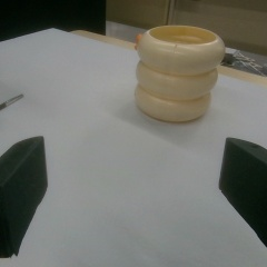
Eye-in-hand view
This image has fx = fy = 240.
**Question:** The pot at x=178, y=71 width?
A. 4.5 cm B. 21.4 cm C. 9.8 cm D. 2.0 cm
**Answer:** C.

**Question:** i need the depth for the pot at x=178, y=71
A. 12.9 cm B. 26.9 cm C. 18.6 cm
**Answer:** B.

